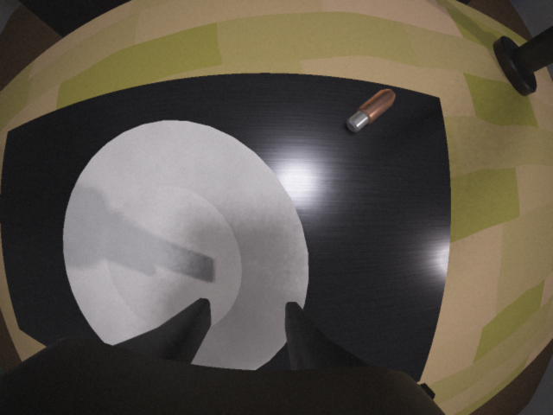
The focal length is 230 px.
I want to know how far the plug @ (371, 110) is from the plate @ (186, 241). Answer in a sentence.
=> My estimate is 151 millimeters.
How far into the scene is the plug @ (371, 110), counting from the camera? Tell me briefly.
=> 137 millimeters or so.
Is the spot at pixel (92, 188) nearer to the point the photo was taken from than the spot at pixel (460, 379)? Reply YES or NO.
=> YES
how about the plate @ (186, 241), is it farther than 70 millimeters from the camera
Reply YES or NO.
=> YES
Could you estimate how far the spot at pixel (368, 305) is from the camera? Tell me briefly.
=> 150 millimeters from the camera.
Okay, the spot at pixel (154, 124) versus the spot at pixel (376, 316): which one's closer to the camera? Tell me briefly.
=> the spot at pixel (154, 124)
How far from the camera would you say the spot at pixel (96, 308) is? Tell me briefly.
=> Approximately 132 millimeters.
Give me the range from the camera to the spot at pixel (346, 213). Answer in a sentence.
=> I'd say 150 millimeters.
